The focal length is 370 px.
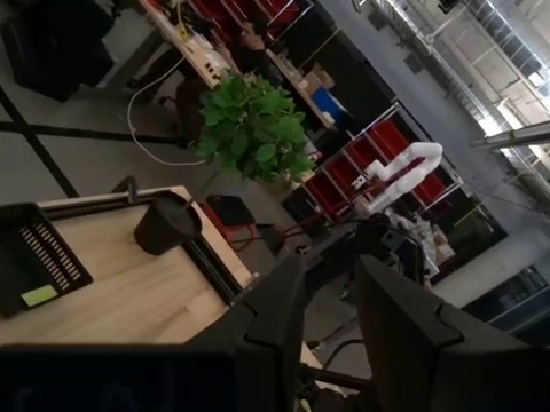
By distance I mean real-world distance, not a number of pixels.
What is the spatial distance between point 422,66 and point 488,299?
10.566ft

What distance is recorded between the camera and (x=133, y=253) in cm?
74.9

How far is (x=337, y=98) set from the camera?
4410mm

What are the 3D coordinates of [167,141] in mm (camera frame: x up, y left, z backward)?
(536, 882, -3139)

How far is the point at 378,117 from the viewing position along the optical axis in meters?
4.28

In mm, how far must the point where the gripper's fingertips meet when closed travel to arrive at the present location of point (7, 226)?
610

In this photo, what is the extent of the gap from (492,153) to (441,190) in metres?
1.13

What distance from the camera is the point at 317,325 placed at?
302.7cm

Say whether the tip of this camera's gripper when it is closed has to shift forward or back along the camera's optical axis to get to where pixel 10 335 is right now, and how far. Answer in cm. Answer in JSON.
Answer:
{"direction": "forward", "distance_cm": 37.7}

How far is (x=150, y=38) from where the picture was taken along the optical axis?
264.1 centimetres

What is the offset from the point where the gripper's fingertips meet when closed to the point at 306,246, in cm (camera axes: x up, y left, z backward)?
(-40.5, -31.6, -375.7)

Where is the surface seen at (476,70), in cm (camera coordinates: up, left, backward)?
(147.6, -218.5, -388.2)

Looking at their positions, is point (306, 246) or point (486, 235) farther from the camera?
point (486, 235)

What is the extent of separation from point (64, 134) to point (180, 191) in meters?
1.52

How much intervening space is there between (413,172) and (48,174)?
79.29 inches

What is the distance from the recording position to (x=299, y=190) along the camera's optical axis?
13.353 feet

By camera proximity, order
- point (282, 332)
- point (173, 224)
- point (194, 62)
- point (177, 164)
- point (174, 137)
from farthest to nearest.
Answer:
point (174, 137)
point (177, 164)
point (194, 62)
point (173, 224)
point (282, 332)

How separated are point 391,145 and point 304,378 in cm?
346.9

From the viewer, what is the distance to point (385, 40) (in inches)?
174.96

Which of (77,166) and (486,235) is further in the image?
(486,235)

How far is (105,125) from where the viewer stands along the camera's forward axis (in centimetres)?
258.0

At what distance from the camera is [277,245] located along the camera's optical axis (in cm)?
339.9

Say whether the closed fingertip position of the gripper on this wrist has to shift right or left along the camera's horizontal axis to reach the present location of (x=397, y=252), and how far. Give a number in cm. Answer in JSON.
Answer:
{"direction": "right", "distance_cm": 20.2}

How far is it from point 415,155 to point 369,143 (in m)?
1.73

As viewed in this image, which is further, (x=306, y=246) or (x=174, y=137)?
(x=306, y=246)

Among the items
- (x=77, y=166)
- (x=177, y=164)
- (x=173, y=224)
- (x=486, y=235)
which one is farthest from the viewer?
(x=486, y=235)

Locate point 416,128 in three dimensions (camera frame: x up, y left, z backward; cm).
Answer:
(91.1, -166.8, -427.1)
